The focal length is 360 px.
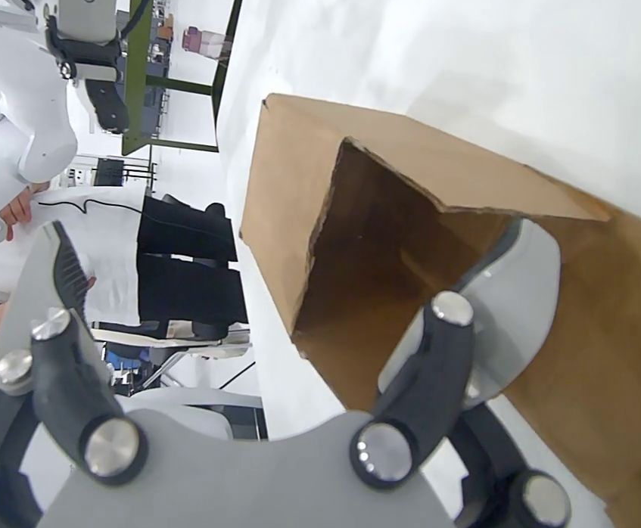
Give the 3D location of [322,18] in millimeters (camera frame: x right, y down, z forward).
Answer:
(4, -197, 260)

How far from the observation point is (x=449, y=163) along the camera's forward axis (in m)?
0.113

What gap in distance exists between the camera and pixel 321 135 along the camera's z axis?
11.8cm

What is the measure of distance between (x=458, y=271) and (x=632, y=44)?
0.102 meters

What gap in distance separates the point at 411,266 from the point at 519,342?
117mm

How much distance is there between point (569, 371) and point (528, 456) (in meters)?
0.039

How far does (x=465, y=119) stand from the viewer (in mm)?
160

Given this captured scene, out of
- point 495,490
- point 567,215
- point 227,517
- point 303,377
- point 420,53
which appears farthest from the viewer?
point 303,377

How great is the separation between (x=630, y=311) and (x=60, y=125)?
577 millimetres

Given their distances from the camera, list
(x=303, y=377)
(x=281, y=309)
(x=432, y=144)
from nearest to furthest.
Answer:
(x=432, y=144) → (x=281, y=309) → (x=303, y=377)

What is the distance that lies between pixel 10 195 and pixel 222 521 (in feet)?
1.954

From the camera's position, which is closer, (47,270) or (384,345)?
(47,270)

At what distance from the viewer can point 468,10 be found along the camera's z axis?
15.0 centimetres

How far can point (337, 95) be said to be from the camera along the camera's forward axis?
0.252 meters

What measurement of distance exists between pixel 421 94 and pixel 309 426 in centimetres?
27.2

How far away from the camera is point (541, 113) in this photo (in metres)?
0.132

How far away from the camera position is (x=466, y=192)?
9.1 centimetres

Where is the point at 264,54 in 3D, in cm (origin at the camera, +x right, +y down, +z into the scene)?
(-6.4, -24.7, 38.4)

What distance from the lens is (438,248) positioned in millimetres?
181

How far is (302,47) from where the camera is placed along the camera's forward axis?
0.296m

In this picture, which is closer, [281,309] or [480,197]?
[480,197]

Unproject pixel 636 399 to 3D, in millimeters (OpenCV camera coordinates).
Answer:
(91, 39, 116)

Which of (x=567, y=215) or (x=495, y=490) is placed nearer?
(x=495, y=490)
